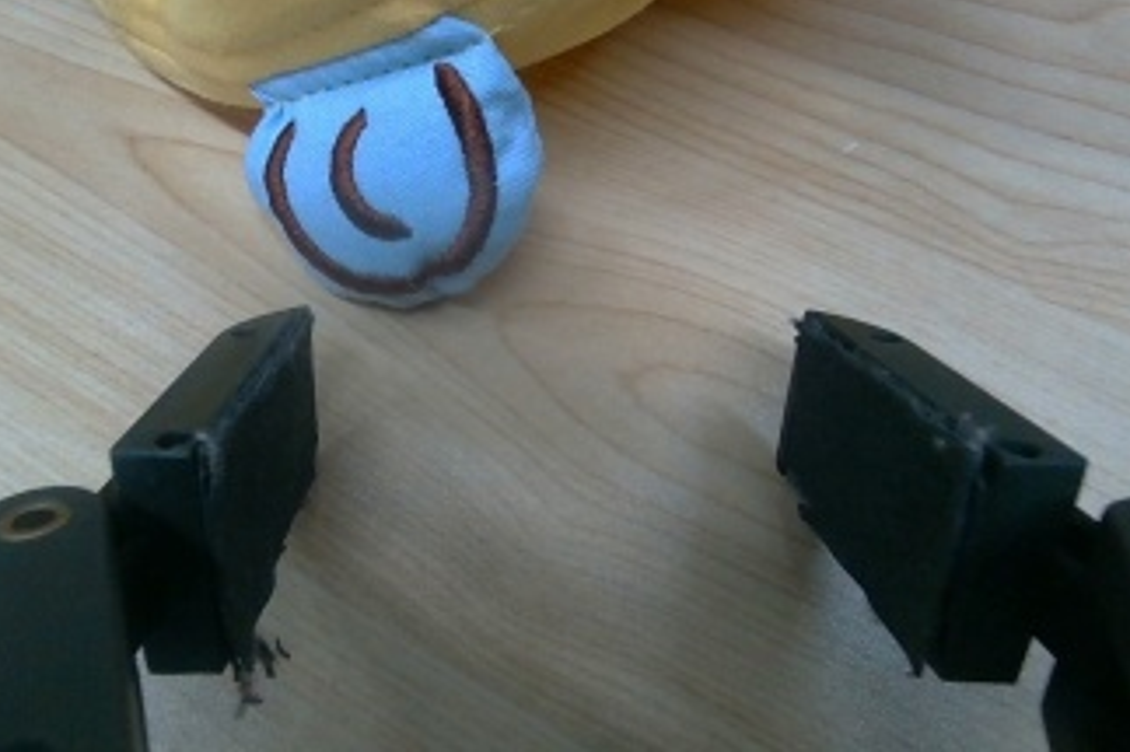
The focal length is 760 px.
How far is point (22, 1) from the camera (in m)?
0.158
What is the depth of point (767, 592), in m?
0.099
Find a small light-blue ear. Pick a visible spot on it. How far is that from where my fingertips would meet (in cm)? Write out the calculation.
Where the fingertips would meet: pixel (534, 376), depth ≈ 11.2 cm
Small light-blue ear: pixel (404, 176), depth ≈ 9.9 cm
Ahead = object depth - fingertip depth = 9.9 - 11.2 = -1.3 cm
Right of the fingertips ≈ -1.8 cm
Down from the fingertips ≈ -2.7 cm
Distance = √(ahead² + right² + down²) = √((-1.3)² + (-1.8)² + (-2.7)²) = 3.5 cm
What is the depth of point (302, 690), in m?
0.092
